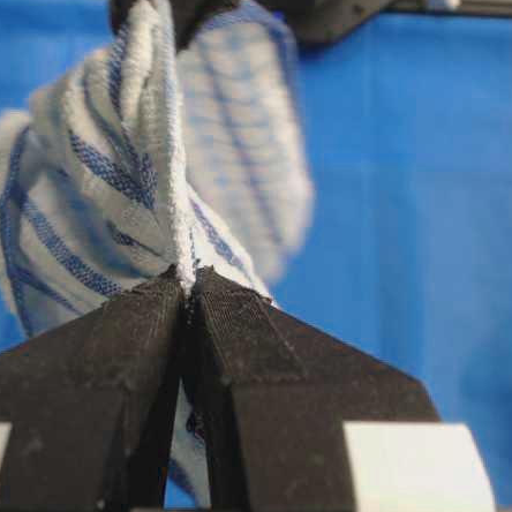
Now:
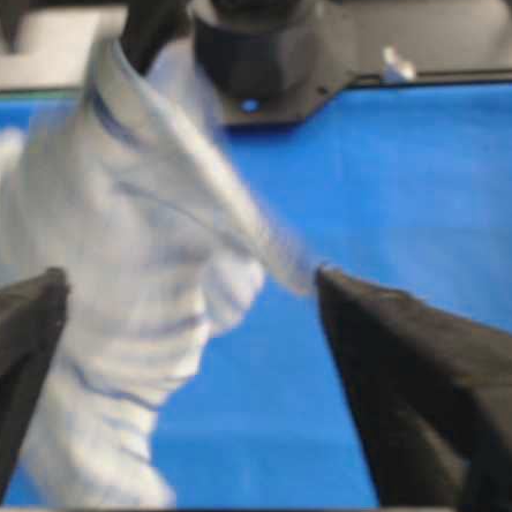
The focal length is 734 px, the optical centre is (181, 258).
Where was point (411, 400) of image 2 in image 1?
on the gripper
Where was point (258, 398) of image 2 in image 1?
hidden
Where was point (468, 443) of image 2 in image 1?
on the gripper
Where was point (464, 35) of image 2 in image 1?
out of view
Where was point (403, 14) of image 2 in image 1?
out of view
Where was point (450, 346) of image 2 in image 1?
on the gripper
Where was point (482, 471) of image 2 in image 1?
on the gripper
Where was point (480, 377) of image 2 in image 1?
on the gripper
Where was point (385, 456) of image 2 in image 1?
on the gripper
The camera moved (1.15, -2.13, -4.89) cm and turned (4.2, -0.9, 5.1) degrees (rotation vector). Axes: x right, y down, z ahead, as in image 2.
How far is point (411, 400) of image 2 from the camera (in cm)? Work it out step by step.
Match in image 1: it moves with the camera, so can't triangulate
Estimated depth ≈ 11.0 cm
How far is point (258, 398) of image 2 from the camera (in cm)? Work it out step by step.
Match in image 1: hidden, so can't triangulate
Estimated depth ≈ 56.1 cm
